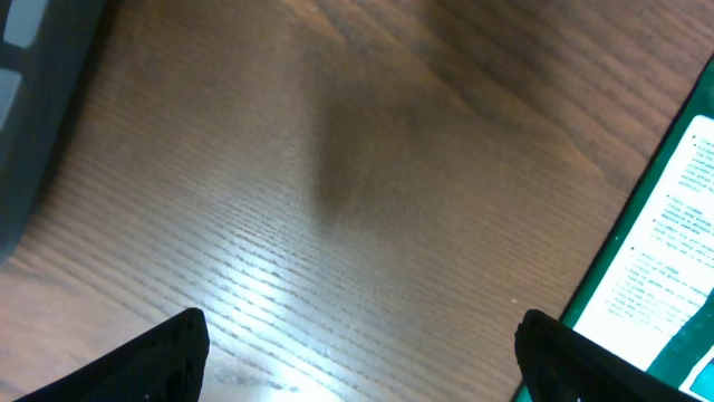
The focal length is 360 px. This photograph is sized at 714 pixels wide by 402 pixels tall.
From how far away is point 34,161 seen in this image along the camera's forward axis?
171 millimetres

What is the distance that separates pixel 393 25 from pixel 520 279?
155 millimetres

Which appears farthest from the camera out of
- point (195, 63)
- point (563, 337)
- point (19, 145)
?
point (195, 63)

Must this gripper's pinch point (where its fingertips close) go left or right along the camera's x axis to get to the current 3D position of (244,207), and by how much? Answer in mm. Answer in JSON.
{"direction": "left", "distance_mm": 60}

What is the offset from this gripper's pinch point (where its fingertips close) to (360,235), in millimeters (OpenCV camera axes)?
(2, -16, 102)

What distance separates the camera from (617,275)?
196 millimetres

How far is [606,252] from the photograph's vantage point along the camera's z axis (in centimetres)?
20.2

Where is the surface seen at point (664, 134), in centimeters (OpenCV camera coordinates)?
(17.0, -3.7, 20.0)

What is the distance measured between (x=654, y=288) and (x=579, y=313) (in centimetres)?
4.0

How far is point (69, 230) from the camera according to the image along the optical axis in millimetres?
190

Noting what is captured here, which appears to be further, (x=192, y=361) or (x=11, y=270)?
(x=11, y=270)

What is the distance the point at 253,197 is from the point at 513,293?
6.07 inches

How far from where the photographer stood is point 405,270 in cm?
20.1

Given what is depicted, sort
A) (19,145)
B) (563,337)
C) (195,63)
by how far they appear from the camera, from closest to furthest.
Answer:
(563,337) < (19,145) < (195,63)

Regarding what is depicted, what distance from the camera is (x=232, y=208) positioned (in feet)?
0.634

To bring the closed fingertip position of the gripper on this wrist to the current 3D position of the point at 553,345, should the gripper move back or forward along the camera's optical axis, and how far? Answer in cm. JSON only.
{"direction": "back", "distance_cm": 1.8}

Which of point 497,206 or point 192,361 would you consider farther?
point 497,206

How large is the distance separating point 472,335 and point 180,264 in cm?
16.7

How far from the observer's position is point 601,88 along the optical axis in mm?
196

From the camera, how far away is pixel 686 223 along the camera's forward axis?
193 millimetres

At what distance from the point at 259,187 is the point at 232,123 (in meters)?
0.036

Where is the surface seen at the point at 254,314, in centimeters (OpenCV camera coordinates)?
(-5.8, 6.2, 19.9)

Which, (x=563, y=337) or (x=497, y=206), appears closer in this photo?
(x=563, y=337)

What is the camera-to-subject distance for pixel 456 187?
19.8cm

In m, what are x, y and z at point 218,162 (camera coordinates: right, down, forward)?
(-0.075, -0.021, 0.191)

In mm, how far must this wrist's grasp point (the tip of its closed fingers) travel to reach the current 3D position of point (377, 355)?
122

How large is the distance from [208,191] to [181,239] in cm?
3.0
